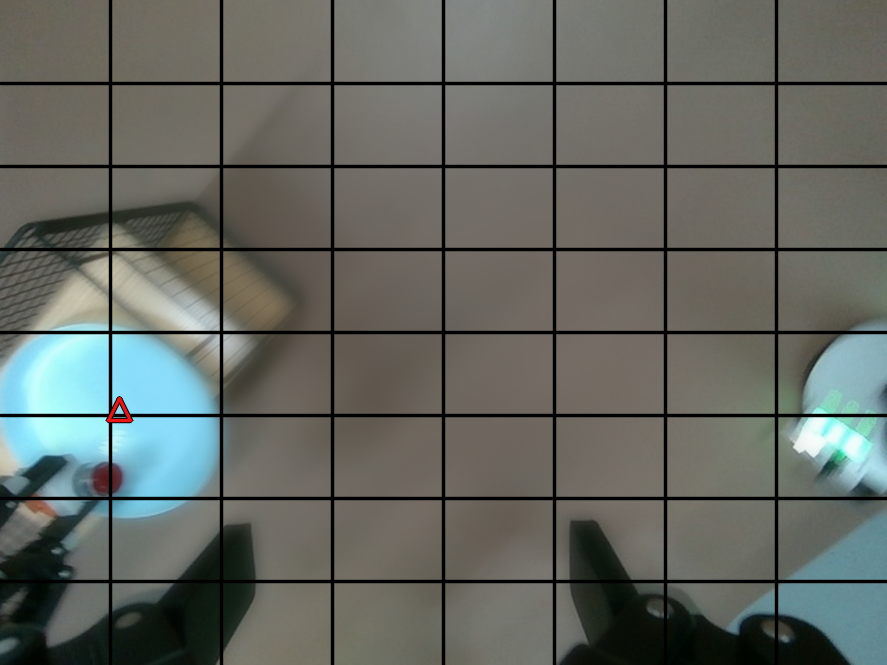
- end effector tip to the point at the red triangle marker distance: 409 millimetres.
